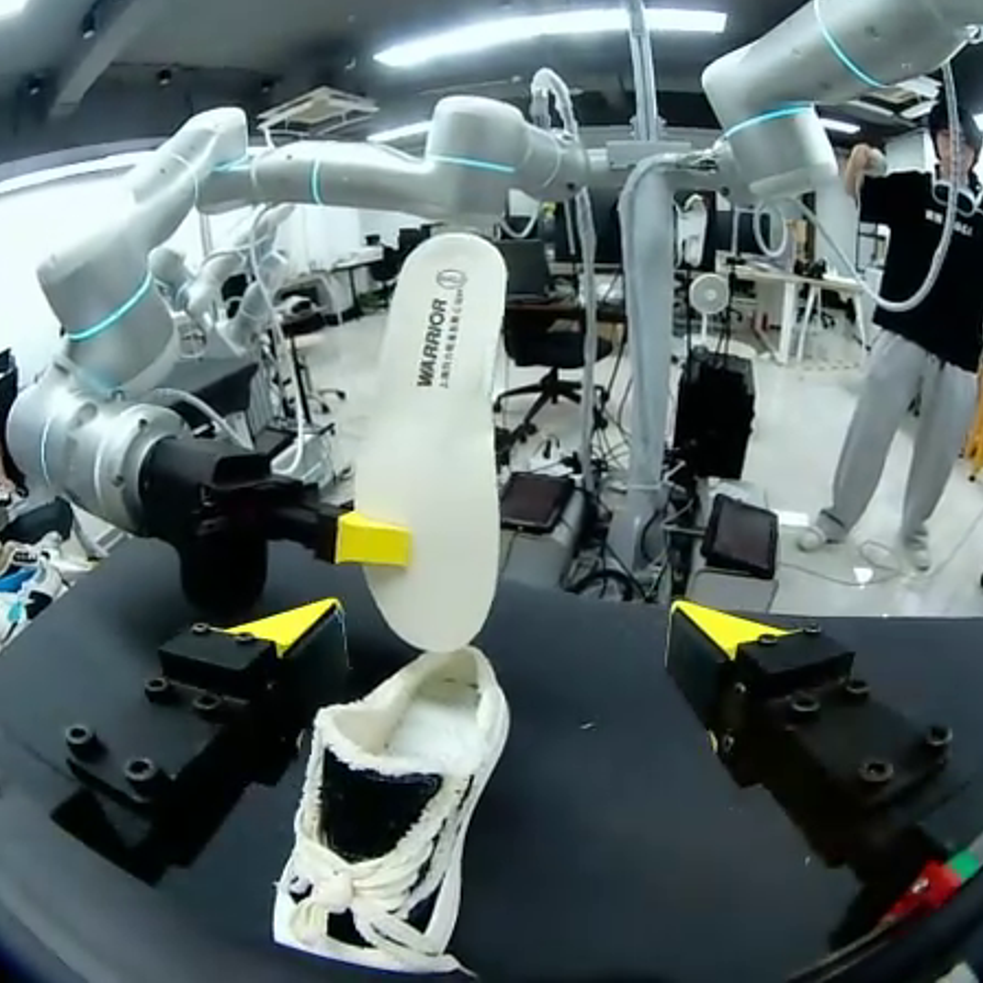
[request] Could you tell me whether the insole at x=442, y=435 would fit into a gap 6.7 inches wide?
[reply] Yes.
